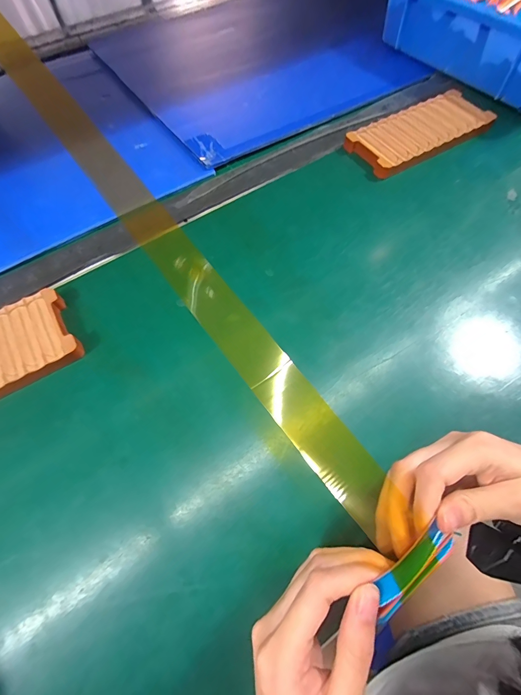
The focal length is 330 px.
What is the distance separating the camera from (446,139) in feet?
1.238

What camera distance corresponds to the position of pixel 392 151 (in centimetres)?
36.6

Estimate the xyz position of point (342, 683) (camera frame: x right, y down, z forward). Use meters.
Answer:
(0.035, 0.144, 0.139)

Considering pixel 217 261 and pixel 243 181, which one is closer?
pixel 217 261

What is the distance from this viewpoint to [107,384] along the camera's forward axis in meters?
0.264

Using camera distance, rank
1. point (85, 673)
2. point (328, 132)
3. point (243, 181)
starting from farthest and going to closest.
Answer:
point (328, 132), point (243, 181), point (85, 673)

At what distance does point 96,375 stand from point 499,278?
371 mm

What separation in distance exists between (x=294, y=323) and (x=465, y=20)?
44.8 centimetres

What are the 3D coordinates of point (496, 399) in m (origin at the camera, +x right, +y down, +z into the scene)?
(0.186, 0.041, 0.257)

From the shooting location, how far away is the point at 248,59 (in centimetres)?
47.5

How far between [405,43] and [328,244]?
1.276 feet

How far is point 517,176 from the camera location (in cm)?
36.4

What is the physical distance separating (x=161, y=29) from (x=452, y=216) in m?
0.594

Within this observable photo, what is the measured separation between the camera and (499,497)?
17.7cm

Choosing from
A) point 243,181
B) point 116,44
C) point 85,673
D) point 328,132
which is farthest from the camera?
point 116,44

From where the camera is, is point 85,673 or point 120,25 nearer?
point 85,673

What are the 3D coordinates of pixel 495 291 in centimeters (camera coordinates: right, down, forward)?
(21.5, -5.1, 29.8)

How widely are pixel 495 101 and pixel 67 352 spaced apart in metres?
0.588

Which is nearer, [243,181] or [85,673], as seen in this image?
[85,673]

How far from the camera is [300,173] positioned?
0.379 m

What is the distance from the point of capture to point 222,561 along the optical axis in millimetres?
209

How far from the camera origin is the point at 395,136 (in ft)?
1.243

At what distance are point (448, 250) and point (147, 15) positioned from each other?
67.9 centimetres
